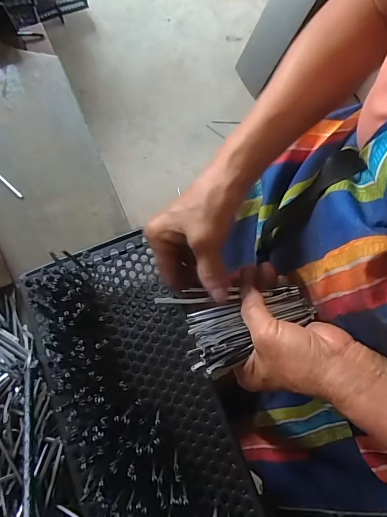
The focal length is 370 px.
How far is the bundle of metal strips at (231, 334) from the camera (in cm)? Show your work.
Endpoints: (155, 303), (311, 304)
Actual size: about 13.4 cm
Size in the image = sqrt((311 - 155)^2 + (304 - 303)^2) = 156 px
Distance = focal length * actual size / size in the image = 370 * 13.4 / 156 = 31.8 cm
